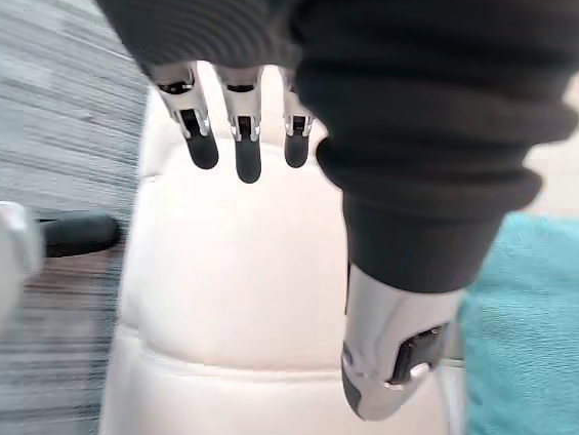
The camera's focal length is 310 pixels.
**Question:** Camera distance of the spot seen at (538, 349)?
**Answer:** 24.7cm

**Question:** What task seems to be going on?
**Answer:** A robot hand seems to be reaching over a pale padded surface, perhaps to handle the blue cloth.

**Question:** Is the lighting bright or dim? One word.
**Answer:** Bright

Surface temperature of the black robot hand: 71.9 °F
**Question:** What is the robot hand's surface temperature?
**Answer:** 71.9 °F

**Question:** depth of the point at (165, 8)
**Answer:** 6.8cm

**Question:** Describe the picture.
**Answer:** A black and silver robot hand hangs over a cream padded surface, with blue fabric on the right and grey wood-look flooring on the left.

